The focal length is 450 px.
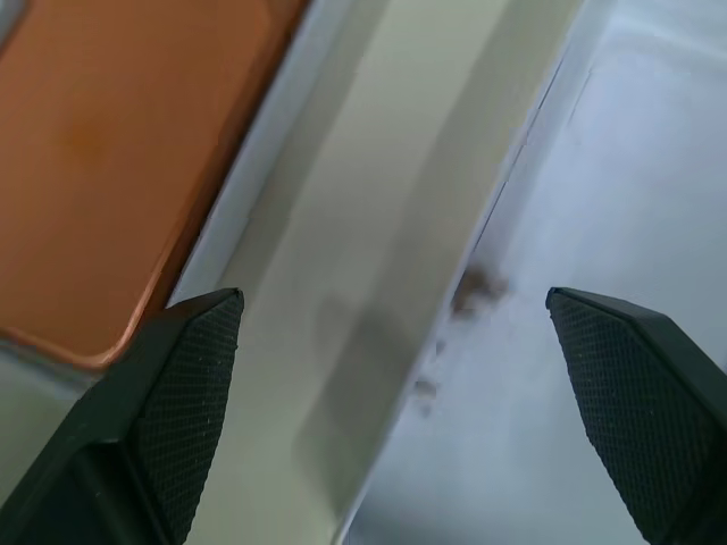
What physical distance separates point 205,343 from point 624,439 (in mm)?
74

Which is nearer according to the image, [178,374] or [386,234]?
[178,374]

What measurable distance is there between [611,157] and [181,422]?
6.23 inches

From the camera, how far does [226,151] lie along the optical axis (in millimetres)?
128

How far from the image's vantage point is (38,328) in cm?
11.6

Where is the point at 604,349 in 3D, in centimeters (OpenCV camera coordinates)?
(4.5, 1.4, 8.1)

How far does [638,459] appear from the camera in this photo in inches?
2.78

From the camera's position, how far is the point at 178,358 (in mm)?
68

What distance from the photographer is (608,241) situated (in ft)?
0.49

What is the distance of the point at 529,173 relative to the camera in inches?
6.07

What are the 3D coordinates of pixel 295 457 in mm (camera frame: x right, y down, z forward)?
(-19, 57, 138)

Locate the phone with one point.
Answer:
[102,148]

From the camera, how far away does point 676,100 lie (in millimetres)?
159

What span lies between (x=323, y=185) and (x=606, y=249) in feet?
0.32

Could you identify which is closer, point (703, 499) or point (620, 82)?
point (703, 499)

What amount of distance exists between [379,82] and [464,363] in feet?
0.34

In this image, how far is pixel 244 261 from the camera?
15.0cm
